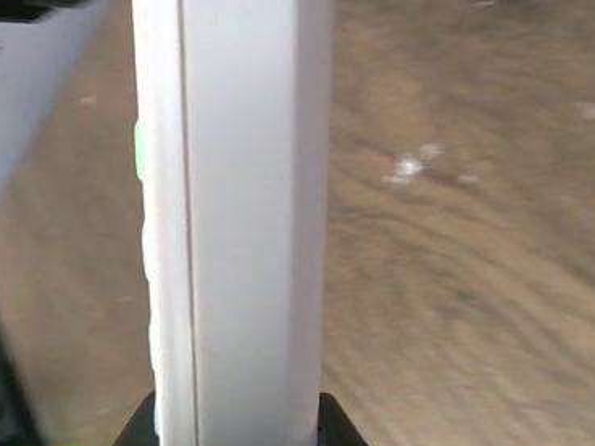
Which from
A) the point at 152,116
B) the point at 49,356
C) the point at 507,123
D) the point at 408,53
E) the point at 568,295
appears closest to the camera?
the point at 152,116

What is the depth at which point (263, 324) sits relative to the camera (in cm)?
5.9

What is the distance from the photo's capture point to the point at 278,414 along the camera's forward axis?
63 millimetres

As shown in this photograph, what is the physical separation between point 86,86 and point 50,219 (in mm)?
121

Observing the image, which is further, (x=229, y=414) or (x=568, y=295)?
(x=568, y=295)

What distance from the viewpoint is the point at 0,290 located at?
1.820 ft

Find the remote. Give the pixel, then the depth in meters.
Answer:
[236, 174], 0.054 meters

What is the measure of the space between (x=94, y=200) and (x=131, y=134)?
0.062m

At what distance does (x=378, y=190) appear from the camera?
0.332m

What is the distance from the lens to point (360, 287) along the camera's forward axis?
1.071 feet

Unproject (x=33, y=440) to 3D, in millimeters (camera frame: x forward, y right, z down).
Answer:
(475, -205, 169)

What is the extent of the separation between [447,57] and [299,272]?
289 millimetres

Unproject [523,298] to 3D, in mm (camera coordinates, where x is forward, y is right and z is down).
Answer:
(277, 96, 32)

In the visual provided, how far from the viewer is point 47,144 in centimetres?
55.7

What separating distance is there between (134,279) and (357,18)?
0.230m

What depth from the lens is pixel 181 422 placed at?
62 mm

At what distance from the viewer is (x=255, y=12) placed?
5.0cm

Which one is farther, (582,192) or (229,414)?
(582,192)
